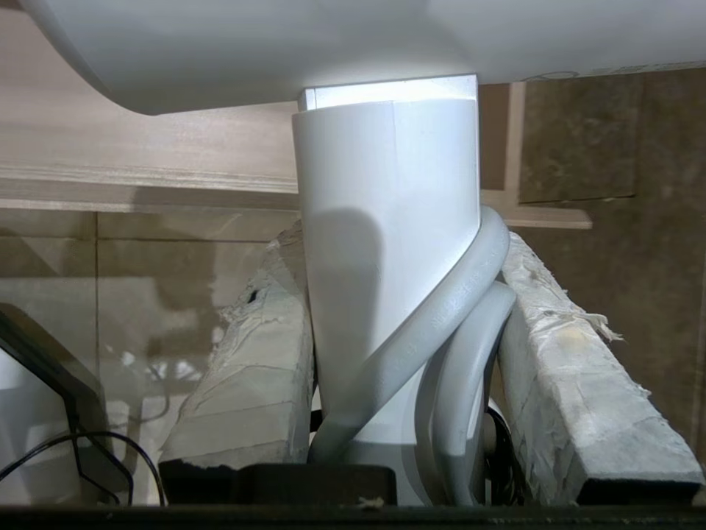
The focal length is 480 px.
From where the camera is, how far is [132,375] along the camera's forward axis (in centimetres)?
70.1

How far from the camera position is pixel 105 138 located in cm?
46.2

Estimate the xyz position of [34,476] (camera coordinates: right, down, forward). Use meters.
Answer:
(-0.333, 0.222, 0.501)

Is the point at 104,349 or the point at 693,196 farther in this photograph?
the point at 104,349

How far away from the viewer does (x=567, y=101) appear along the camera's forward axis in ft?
1.80

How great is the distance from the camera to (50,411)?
51.1 cm

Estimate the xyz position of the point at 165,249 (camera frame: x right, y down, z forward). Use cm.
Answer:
(-27.4, -2.2, 70.3)

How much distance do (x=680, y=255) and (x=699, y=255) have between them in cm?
1.9

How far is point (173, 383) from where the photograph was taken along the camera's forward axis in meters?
0.72

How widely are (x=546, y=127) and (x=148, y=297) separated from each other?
0.59 metres

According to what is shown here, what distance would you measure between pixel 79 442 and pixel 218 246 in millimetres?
315

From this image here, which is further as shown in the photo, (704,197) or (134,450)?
(134,450)

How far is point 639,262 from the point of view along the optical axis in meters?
0.47

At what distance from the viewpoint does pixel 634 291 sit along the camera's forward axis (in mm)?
475

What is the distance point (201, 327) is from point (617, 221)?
22.75 inches

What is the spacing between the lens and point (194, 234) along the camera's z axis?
71.7cm

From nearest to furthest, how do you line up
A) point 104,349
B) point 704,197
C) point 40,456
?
point 704,197, point 40,456, point 104,349

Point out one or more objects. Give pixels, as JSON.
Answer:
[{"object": "white cord", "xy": [449, 309]}, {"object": "hair dryer", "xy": [389, 221]}]
